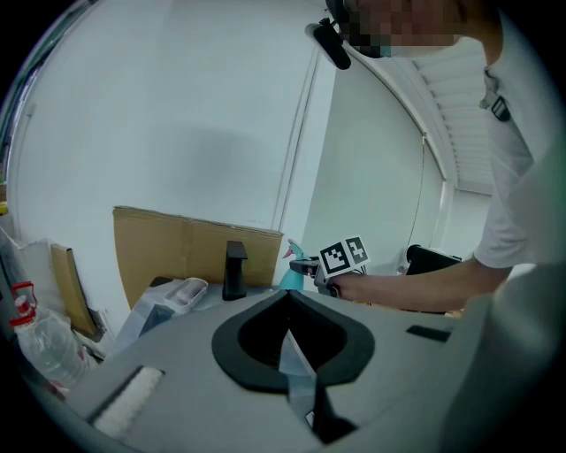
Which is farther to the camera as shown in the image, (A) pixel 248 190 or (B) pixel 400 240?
(B) pixel 400 240

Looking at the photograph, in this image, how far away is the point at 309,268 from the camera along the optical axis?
31.7 cm

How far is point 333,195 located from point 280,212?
1.424 feet

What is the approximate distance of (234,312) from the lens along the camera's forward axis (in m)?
0.067

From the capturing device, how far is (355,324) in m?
0.054

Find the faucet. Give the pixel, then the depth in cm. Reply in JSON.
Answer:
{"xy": [233, 270], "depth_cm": 31.7}

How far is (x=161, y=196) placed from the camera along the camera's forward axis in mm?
327

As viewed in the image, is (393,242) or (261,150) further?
(393,242)

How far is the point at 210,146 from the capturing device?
0.351 meters

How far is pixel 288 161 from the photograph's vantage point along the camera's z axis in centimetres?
44.5

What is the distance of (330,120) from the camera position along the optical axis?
641 millimetres

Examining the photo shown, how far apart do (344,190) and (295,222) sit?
19.04 inches

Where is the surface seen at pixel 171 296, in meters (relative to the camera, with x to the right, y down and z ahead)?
(-0.303, 0.190, 0.268)

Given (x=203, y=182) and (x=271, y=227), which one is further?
(x=271, y=227)

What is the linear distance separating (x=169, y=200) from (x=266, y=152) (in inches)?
13.90

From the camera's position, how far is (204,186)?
1.222ft

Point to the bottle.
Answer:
(289, 273)

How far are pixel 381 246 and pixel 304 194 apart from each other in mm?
1063

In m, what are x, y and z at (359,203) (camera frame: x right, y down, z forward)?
(0.520, -0.152, 0.847)
